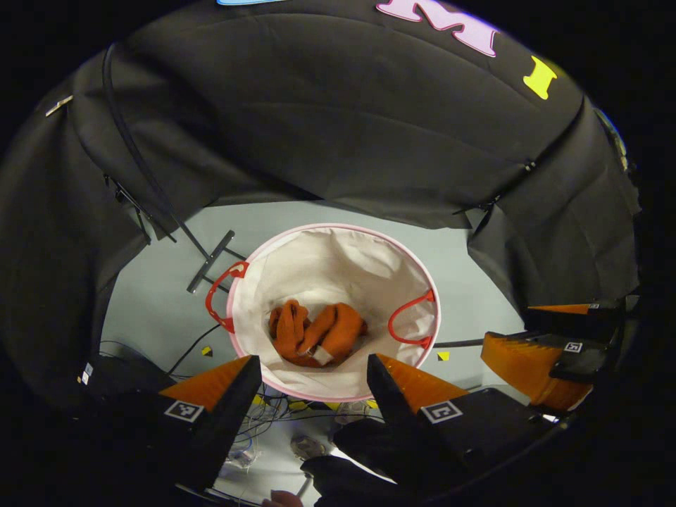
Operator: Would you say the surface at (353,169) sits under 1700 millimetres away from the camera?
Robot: Yes.
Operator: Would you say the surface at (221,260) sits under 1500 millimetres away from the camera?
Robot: Yes.
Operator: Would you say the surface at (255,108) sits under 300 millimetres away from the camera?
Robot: No.
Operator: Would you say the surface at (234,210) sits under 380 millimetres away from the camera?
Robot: No.
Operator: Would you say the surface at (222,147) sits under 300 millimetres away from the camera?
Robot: No.
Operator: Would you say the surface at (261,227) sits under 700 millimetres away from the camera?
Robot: No.
